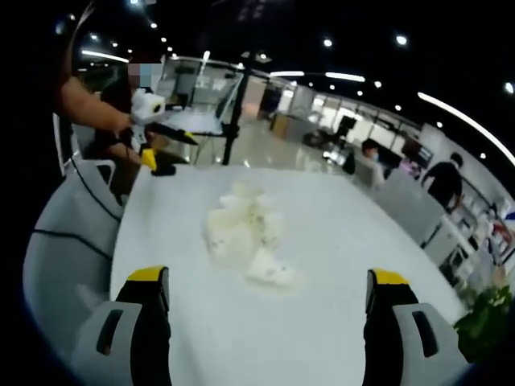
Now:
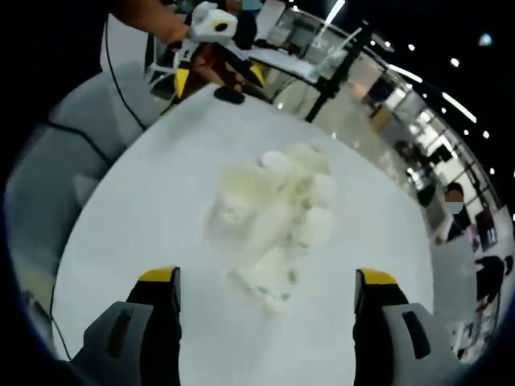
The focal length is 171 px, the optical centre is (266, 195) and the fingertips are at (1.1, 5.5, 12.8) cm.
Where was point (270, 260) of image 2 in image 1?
[261, 256]
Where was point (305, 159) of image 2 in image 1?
[244, 192]
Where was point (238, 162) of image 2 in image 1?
[204, 213]
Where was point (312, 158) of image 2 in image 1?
[248, 189]
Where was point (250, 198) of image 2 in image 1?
[227, 230]
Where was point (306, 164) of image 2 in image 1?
[247, 195]
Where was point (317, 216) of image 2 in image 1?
[271, 219]
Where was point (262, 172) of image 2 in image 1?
[226, 211]
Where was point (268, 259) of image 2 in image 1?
[258, 256]
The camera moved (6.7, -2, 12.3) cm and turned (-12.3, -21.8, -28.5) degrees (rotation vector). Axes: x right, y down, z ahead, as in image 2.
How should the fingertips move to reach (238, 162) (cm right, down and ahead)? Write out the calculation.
Match in image 1: (204, 213)
Lens distortion: too large to triangulate
Depth by eye ≈ 33.1 cm
Right of the camera ≈ -5.5 cm
Down from the camera ≈ -6.6 cm
Offset = (right, down, depth) - fingertips = (-5.5, -6.6, 33.1) - (1.1, 5.5, 12.8) = (-6.6, -12.1, 20.3) cm
Would the fingertips close on that exact spot? no
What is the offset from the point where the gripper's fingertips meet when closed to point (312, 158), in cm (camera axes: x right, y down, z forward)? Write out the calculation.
Match in image 1: (248, 189)
Lens distortion: too large to triangulate
Depth by eye ≈ 29.8 cm
Right of the camera ≈ 8.5 cm
Down from the camera ≈ -6.8 cm
Offset = (right, down, depth) - fingertips = (8.5, -6.8, 29.8) - (1.1, 5.5, 12.8) = (7.4, -12.3, 17.0) cm
Would the fingertips close on that exact spot? no
